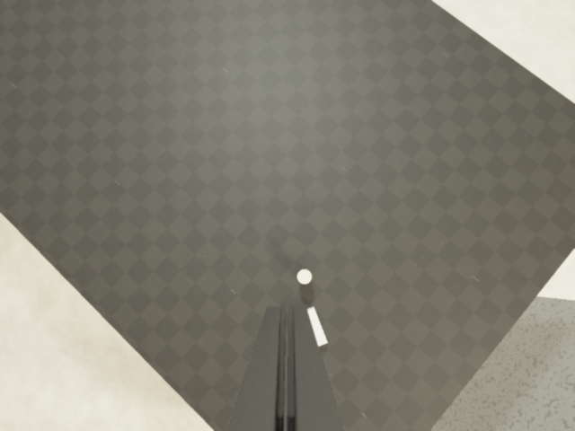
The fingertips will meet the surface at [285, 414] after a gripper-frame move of 0.003 metres left, 0.255 metres down and 0.196 metres forward.
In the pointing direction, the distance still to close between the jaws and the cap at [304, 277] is 0.234 metres.
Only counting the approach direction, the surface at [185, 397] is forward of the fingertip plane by 0.206 metres.
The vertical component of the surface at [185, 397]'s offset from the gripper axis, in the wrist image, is 0.243 metres down.
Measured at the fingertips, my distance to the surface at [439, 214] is 0.343 metres.
